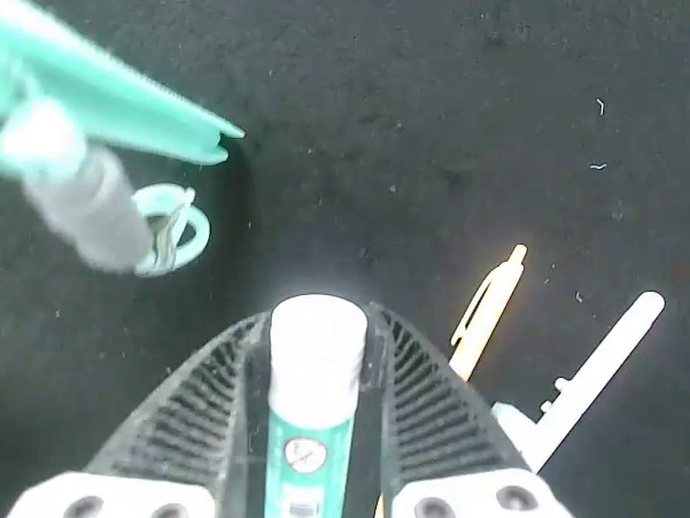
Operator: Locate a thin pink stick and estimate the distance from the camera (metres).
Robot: No thin pink stick in this image
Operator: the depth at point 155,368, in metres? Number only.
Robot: 0.228
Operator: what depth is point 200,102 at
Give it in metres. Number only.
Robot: 0.255
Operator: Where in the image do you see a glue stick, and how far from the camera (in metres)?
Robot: 311,446, 0.129 metres
